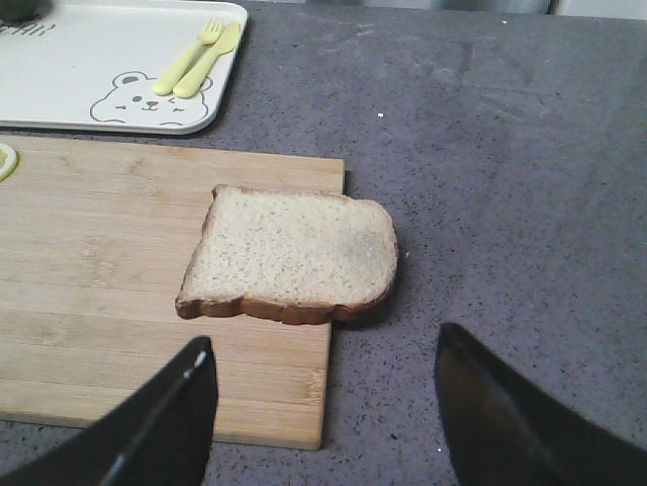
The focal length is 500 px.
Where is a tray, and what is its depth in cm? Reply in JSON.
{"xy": [84, 65], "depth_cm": 54.8}
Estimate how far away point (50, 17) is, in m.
0.62
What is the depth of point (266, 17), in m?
0.64
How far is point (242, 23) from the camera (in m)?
0.61
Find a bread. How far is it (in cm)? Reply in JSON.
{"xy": [288, 257], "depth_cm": 33.2}
